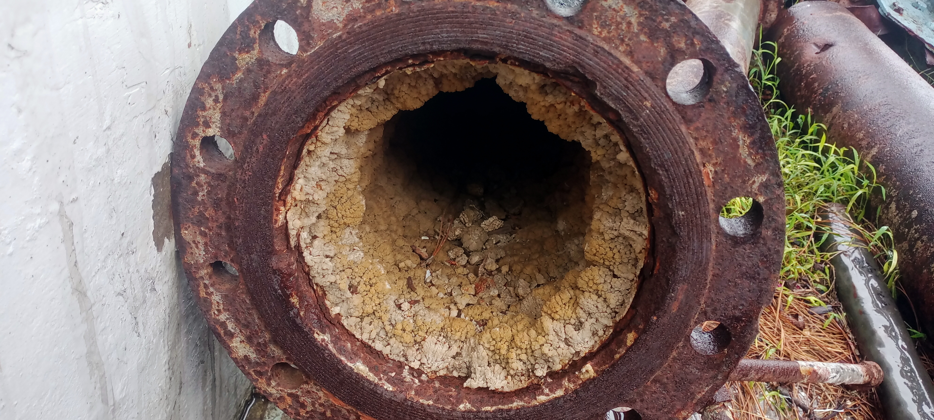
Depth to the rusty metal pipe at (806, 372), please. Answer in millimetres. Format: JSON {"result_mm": 533}
